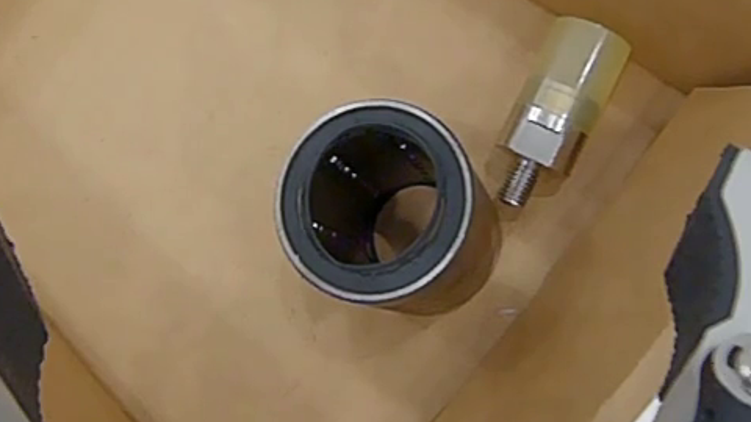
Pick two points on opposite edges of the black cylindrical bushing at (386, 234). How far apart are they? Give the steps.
True size ≈ 5.0 cm
Opposite edges: (378, 308), (401, 103)
Size in the image = sqrt((401 - 378)^2 + (308 - 103)^2) = 206 px
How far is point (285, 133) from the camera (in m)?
0.27
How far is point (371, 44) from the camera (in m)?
0.27
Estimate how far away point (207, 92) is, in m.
0.28
